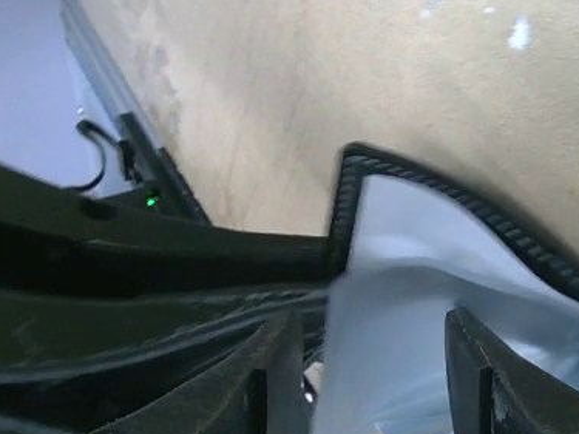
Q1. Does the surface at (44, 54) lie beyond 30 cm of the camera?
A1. Yes.

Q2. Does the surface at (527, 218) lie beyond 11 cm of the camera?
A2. Yes.

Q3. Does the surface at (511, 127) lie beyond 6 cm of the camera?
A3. Yes.

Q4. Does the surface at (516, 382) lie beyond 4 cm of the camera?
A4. Yes.

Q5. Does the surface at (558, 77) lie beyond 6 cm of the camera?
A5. Yes.

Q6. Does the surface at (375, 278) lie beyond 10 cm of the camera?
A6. Yes.

